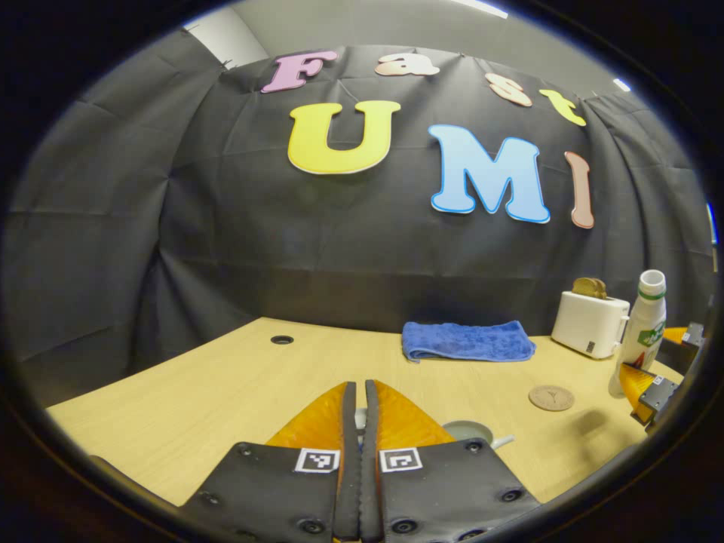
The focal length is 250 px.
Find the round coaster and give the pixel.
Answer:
[552,397]

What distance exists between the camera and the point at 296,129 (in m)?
0.619

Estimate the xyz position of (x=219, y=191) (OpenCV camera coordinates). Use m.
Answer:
(-0.452, -0.295, 0.627)

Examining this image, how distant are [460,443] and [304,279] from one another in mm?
634

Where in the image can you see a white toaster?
[590, 322]

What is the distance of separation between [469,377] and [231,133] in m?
1.053

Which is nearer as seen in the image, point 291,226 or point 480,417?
point 480,417

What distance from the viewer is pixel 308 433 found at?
0.078 m

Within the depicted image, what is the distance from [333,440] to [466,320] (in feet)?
2.111

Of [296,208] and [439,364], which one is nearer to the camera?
[439,364]

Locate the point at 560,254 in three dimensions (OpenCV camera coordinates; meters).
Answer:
(0.625, -0.063, 0.557)

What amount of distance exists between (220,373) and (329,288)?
1.297ft

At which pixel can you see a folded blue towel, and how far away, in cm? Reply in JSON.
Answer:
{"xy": [467, 341], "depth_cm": 51.7}

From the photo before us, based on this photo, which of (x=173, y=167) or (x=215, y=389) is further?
(x=173, y=167)

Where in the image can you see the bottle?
[644, 331]

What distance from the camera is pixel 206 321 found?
0.680 metres

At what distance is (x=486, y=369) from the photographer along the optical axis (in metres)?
0.415

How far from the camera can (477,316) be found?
2.038 ft

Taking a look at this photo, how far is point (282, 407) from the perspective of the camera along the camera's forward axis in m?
0.275

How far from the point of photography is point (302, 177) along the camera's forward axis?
62.0 cm

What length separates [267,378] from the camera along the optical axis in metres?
0.356
